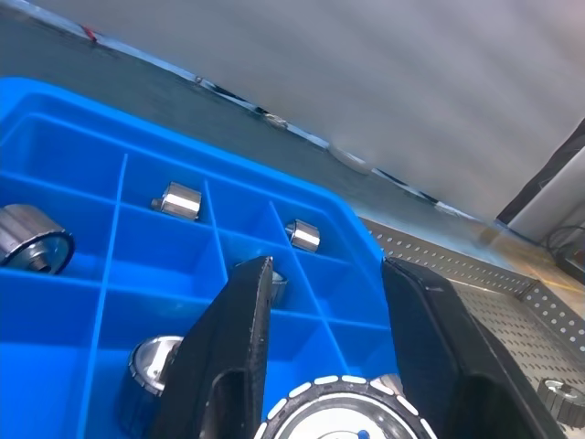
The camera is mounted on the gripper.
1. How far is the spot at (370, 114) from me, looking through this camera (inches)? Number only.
25.0
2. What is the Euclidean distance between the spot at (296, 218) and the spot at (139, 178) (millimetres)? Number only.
113
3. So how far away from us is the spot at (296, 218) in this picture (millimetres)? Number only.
274
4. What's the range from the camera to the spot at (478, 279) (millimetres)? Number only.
477
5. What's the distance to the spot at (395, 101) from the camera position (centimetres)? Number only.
63.0
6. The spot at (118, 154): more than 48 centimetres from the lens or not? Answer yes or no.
no
